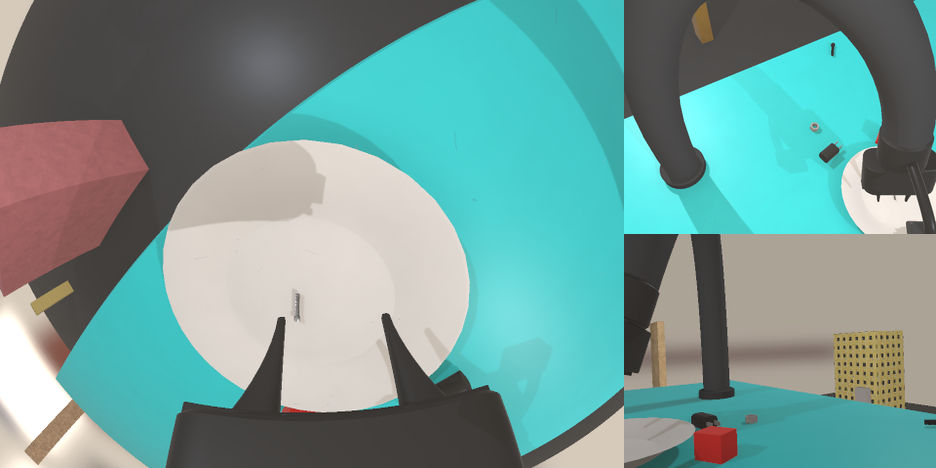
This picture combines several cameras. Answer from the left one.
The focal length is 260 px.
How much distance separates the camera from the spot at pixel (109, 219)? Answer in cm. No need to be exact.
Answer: 131 cm.
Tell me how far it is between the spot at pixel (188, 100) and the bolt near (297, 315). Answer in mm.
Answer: I get 1270 mm.
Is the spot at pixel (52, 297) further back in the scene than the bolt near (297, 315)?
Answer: Yes.
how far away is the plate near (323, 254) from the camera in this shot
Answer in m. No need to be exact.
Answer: Roughly 0.16 m from the viewpoint.
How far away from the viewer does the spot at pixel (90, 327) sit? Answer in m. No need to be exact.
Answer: Approximately 0.27 m.
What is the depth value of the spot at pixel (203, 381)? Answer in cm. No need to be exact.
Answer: 24 cm from the camera.
